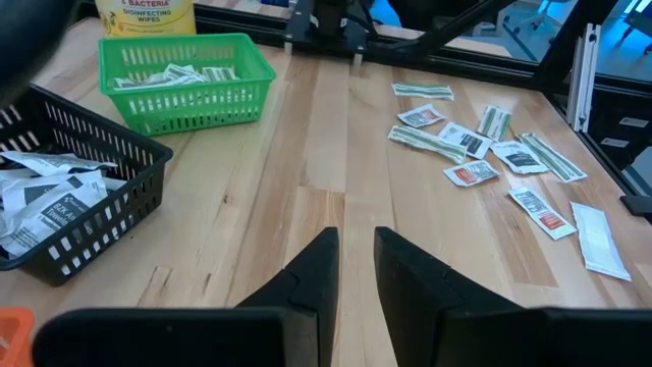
How much left-right adjustment before the fingers are lined up with the thin white packet at column 51, row 164?
A: right by 21.0 cm B: left by 21.0 cm

B

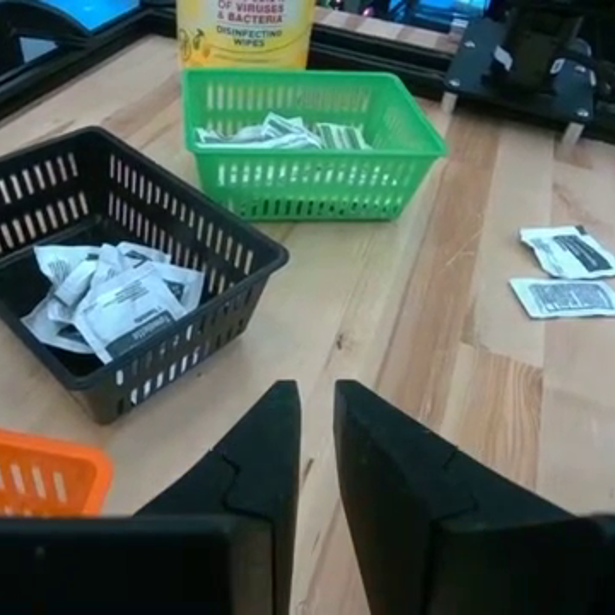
How much left-right adjustment before the fingers are lined up with the white packet at column 550, row 298?
A: left by 15.6 cm B: right by 15.6 cm

B

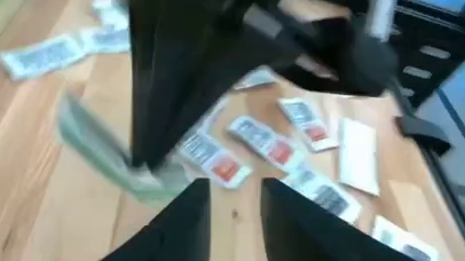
How much left-right adjustment before the fingers are lined up with the white packet at column 297, row 107?
A: left by 7.7 cm B: right by 7.7 cm

B

